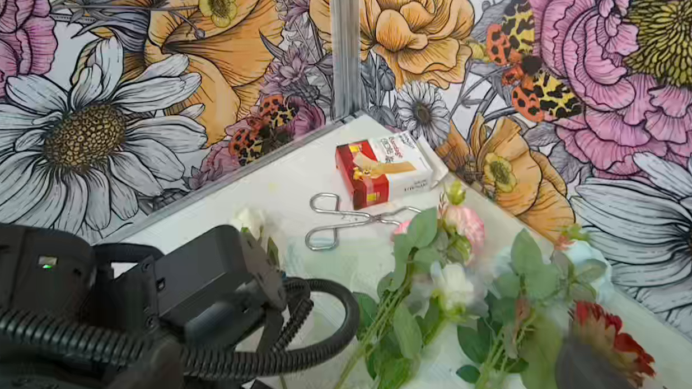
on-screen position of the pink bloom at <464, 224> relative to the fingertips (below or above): above
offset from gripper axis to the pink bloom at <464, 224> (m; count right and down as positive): (+0.122, +0.216)
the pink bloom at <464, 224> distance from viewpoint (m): 0.479
